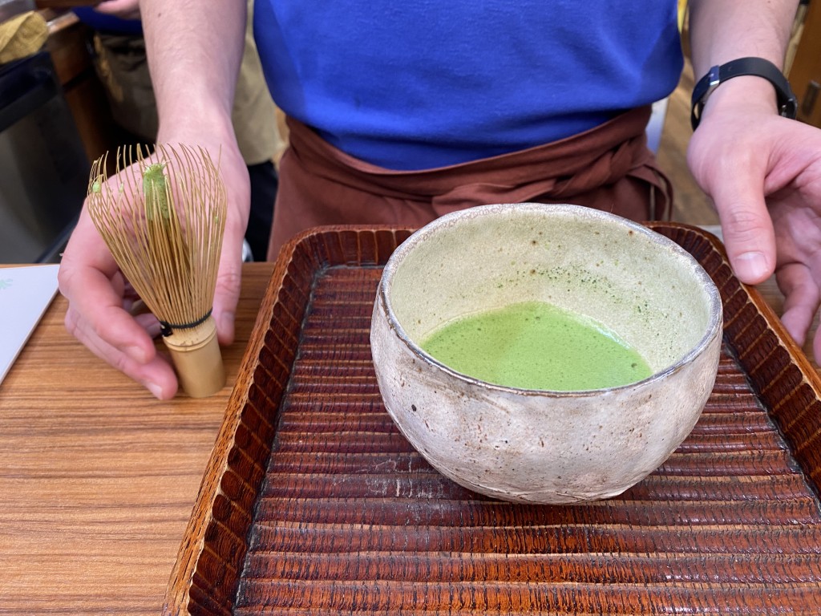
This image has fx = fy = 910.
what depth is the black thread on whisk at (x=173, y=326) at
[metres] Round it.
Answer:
0.40 metres
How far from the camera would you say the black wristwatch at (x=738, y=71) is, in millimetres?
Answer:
494 millimetres
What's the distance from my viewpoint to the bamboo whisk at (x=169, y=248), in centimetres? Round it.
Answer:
37 centimetres
